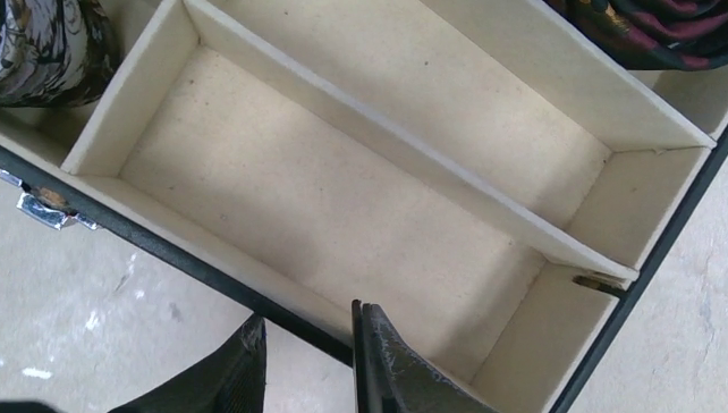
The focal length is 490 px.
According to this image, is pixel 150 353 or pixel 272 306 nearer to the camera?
pixel 272 306

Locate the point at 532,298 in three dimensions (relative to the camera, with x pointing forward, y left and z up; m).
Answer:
(0.195, -0.067, -0.037)

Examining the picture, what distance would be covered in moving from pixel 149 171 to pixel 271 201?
42 millimetres

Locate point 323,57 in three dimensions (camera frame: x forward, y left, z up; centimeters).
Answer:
(17.6, 1.5, 5.3)

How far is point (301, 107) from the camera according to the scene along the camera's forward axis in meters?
0.175

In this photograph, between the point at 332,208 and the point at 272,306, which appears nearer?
the point at 272,306

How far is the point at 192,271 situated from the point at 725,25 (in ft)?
0.563

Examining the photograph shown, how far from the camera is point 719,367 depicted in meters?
0.232

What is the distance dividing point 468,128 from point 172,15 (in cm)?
11.0

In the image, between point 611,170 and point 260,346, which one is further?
point 611,170

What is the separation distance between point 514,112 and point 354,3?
73mm

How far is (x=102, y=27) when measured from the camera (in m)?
0.145

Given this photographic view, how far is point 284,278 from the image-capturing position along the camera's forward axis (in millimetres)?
170

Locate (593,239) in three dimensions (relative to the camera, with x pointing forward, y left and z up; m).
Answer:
(0.185, -0.086, -0.013)

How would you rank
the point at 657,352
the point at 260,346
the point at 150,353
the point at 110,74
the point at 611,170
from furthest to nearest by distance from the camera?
1. the point at 657,352
2. the point at 611,170
3. the point at 150,353
4. the point at 110,74
5. the point at 260,346

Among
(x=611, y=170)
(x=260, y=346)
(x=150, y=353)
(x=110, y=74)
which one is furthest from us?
(x=611, y=170)

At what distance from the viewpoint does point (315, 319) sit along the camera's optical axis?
0.445ft

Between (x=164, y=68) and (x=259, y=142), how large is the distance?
38 mm

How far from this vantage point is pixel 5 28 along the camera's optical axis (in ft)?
0.331

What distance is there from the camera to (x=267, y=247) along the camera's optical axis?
0.174m

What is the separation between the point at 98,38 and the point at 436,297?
0.146 m

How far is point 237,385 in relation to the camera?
0.098 m

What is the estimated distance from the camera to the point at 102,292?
171 millimetres
